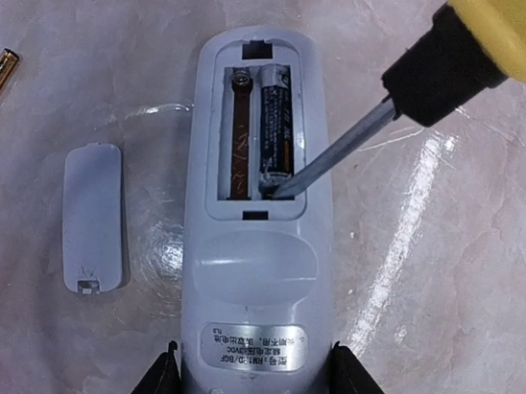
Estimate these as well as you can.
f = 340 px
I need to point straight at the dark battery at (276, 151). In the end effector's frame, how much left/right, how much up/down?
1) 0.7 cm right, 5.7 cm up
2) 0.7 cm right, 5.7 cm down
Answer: 1
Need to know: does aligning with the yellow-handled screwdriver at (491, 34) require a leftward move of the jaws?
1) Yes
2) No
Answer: 2
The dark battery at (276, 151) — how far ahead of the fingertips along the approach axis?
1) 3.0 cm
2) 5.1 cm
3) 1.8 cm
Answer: 1
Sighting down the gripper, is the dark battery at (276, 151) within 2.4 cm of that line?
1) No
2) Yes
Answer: 1
